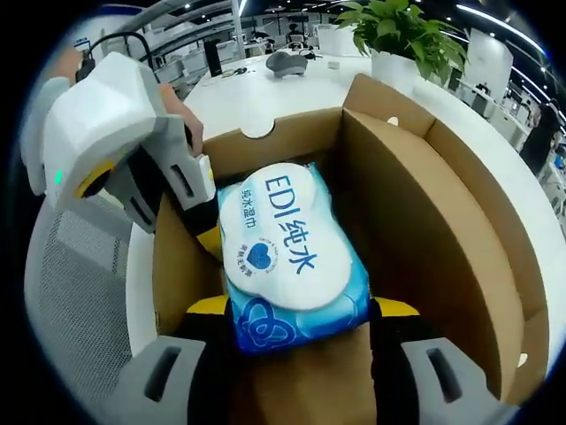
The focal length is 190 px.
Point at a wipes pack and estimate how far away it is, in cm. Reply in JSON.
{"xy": [295, 272], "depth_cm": 9.5}
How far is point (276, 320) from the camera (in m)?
0.089
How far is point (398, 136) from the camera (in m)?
0.139
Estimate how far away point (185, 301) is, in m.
0.089
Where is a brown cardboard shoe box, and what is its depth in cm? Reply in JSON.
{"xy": [435, 230], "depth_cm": 8.2}
